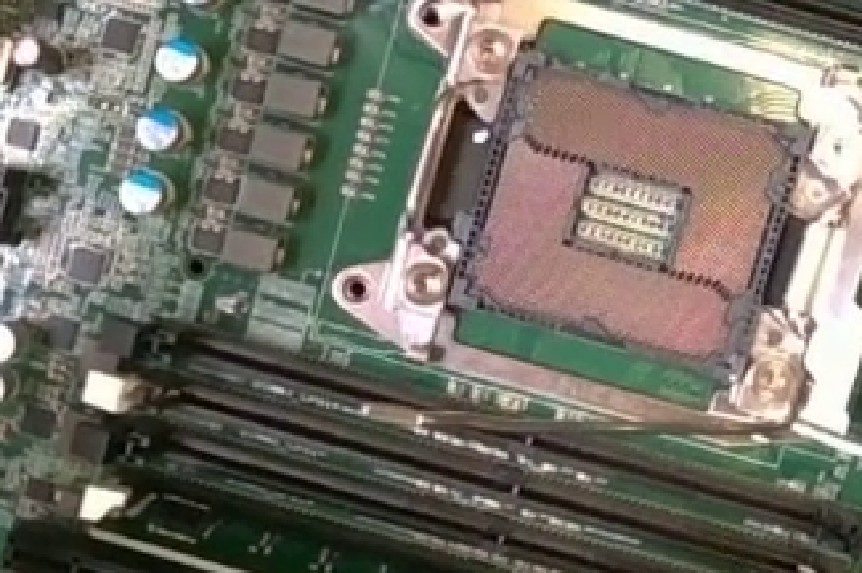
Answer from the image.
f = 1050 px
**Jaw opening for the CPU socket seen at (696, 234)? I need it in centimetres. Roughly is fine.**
9 centimetres

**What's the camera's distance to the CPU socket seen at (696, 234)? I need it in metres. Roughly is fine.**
0.20 metres

